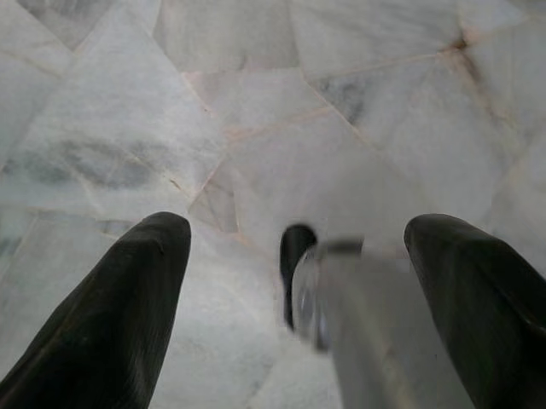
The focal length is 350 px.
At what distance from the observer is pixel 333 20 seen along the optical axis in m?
0.610

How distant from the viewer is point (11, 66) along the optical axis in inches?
23.92

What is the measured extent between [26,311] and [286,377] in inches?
17.74

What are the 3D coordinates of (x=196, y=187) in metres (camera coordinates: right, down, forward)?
(-0.141, -0.026, 0.601)

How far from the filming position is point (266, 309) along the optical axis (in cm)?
61.4

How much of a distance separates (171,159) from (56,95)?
0.240m

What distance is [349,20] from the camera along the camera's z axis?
2.001 ft

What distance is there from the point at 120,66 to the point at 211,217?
316 millimetres

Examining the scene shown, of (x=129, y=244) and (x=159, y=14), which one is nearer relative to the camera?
(x=129, y=244)

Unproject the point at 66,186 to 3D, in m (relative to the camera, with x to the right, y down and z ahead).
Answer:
(-0.363, -0.027, 0.590)

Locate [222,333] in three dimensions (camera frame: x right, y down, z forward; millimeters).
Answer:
(-98, 233, 608)

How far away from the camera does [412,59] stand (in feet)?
2.026

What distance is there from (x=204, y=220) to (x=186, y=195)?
0.055 meters

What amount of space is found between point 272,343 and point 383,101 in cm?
47.7

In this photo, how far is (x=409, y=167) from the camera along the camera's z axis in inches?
24.47

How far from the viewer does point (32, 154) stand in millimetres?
595

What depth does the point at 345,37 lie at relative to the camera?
2.002ft

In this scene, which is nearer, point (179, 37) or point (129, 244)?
point (129, 244)

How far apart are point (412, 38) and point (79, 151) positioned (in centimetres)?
62.4

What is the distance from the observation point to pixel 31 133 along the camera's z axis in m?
0.601
